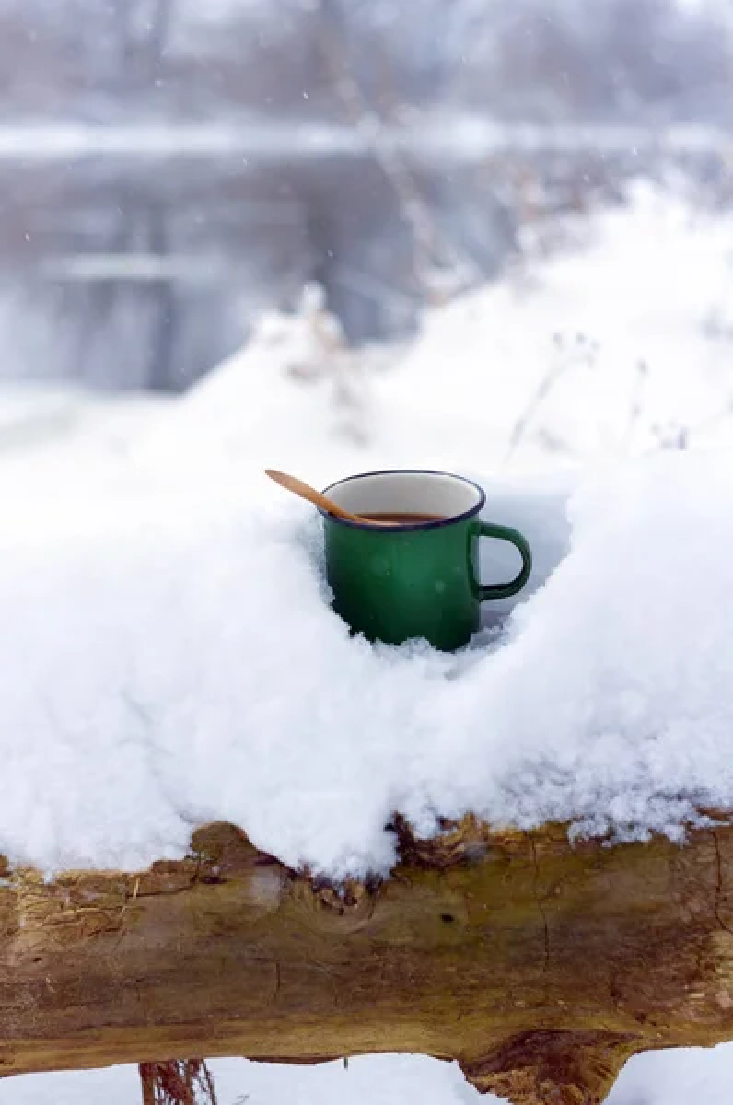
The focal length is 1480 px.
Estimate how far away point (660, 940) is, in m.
0.667
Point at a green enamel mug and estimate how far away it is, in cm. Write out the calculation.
Position in the image: (413, 557)
Edges: (325, 492), (505, 597)
Span in pixels = √((505 - 325)² + (597 - 492)²) = 208 px
Physical span ≈ 10.3 cm
Depth = focal length × physical span / span in pixels = 1480 × 10.3 / 208 = 73.3 cm
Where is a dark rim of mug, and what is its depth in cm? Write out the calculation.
Position in the image: (415, 523)
Edges: (317, 507), (485, 500)
Span in pixels = √((485 - 317)² + (507 - 500)²) = 168 px
Physical span ≈ 8.1 cm
Depth = focal length × physical span / span in pixels = 1480 × 8.1 / 168 = 71.4 cm
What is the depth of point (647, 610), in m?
0.688
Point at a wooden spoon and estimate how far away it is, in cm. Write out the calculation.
Position in the image: (319, 498)
Edges: (266, 472), (395, 523)
Span in pixels = √((395 - 266)² + (523 - 472)²) = 139 px
Physical span ≈ 7.0 cm
Depth = focal length × physical span / span in pixels = 1480 × 7.0 / 139 = 74.5 cm
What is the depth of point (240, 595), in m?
0.723
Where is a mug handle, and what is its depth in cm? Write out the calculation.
Position in the image: (523, 553)
Edges: (505, 525), (507, 597)
Span in pixels = √((507 - 505)² + (597 - 525)²) = 72 px
Physical span ≈ 3.6 cm
Depth = focal length × physical span / span in pixels = 1480 × 3.6 / 72 = 74.0 cm
